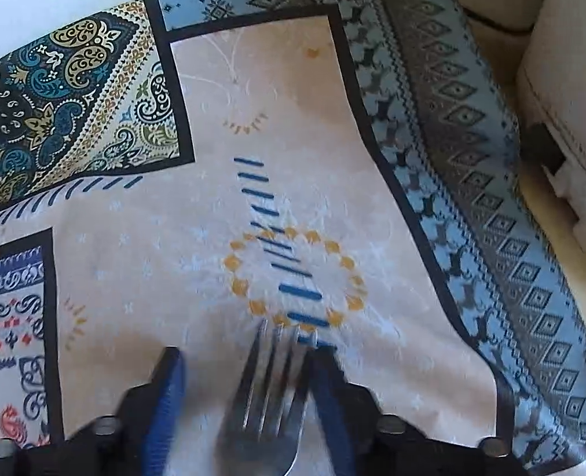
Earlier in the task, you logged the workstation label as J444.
How far off is the surface at <99, 133> from the patterned cloth at <312, 130>? Tell me briefly. Estimated: 5 inches.
What's the distance to the surface at <478, 438> from the camera position? Answer in a sentence. I'd say 4 inches.
The patterned cloth at <312, 130> or the surface at <373, 418>: which one is nearer the camera? Answer in a sentence. The surface at <373, 418> is nearer.
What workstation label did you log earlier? J444
i need the depth for the surface at <440, 91>
Tell me briefly. 6 inches.
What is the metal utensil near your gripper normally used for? Picking up and eating food
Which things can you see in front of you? I can see a metal fork, a patterned cloth, my dark gripper fingers and part of a pale object at the upper right.
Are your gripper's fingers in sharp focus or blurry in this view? Blurry
